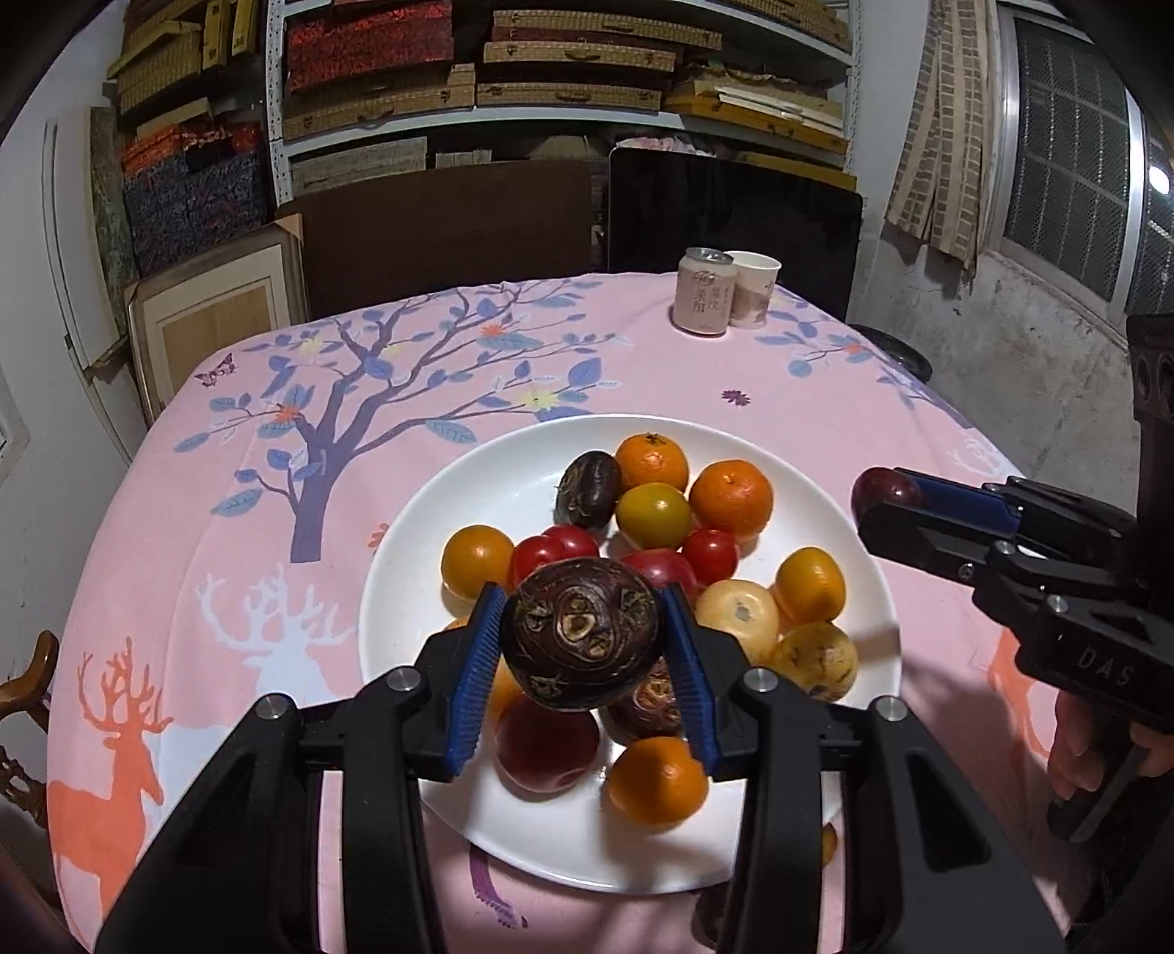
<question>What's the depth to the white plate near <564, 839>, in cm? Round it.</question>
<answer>13 centimetres</answer>
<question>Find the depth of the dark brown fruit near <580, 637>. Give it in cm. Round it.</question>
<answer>10 centimetres</answer>
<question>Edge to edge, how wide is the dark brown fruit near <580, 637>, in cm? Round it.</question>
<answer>4 centimetres</answer>
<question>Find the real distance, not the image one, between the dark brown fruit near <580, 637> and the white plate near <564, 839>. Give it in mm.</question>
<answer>99 millimetres</answer>
